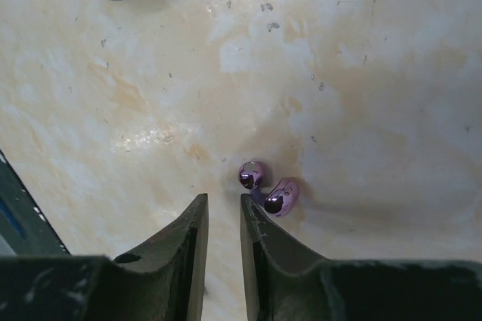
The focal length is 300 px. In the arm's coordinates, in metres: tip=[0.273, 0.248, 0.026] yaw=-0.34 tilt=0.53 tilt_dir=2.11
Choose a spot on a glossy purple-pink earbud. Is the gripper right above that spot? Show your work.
Glossy purple-pink earbud: at (279, 201)
Where the gripper would land: (232, 188)
Error right in the image: about 0.029 m
Error up in the image: about 0.010 m (measured in the arm's xy plane; from this camera angle, the point appears below the landing spot)
Image right, in the arm's axes = (cos(yaw), sin(yaw)) = (cos(-0.34), sin(-0.34)) = (0.943, -0.333)
Image up, in the arm's axes = (-sin(yaw), cos(yaw)) = (0.333, 0.943)
Move = error right * image right + error up * image up = 0.029 * (0.943, -0.333) + 0.010 * (0.333, 0.943) = (0.031, 0.000) m
New position = tip + move = (0.273, 0.248) + (0.031, 0.000) = (0.304, 0.248) m
Distance to move = sqrt(0.031^2 + 0.000^2) = 0.031 m
Lined up (within 0.02 m)? 0.031 >= 0.02, so no
